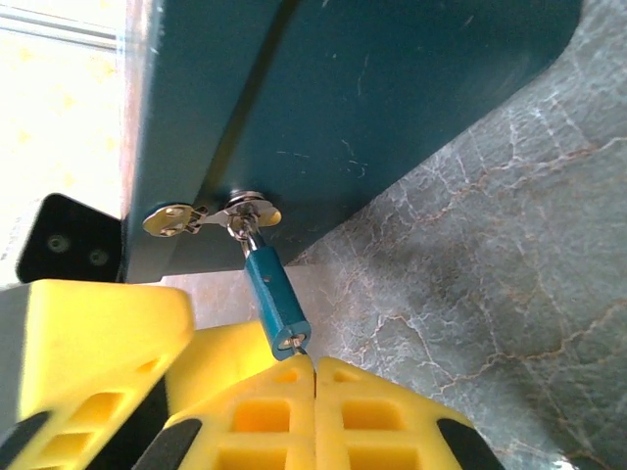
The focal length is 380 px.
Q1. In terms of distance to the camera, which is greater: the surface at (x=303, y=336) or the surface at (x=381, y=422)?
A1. the surface at (x=303, y=336)

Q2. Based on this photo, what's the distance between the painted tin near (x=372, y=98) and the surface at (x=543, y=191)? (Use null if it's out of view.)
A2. 40 mm

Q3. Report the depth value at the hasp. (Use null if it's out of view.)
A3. 108 mm

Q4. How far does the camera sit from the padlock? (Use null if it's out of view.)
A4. 104 mm

